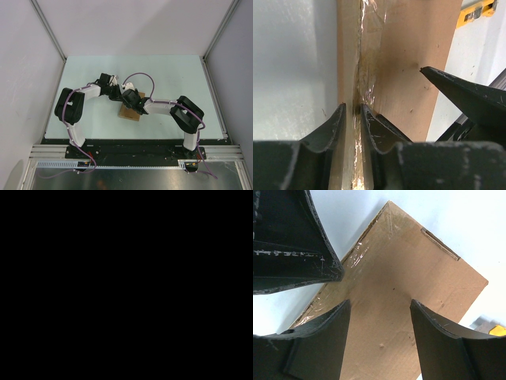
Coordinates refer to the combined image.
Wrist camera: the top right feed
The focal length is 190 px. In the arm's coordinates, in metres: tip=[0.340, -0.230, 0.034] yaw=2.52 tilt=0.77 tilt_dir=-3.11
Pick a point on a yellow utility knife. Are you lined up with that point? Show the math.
Yellow utility knife: at (476, 9)
Spot straight below the gripper: (340, 98)
Error right in the picture ≈ 0.246 m
Error up in the picture ≈ 0.060 m
Picture right, in the arm's axes = (cos(yaw), sin(yaw)) = (cos(2.52), sin(2.52)) = (-0.813, 0.582)
Picture up, in the arm's axes = (-sin(yaw), cos(yaw)) = (-0.582, -0.813)
Move = error right × picture right + error up × picture up = 0.246 × (-0.813, 0.582) + 0.060 × (-0.582, -0.813) = (-0.235, 0.094) m
Target = tip + move = (0.340, -0.230) + (-0.235, 0.094) = (0.105, -0.136) m
Distance to move = √((-0.235)² + 0.094²) = 0.253 m
Lined up (within 0.02 m)? 0.253 ≥ 0.02, so no
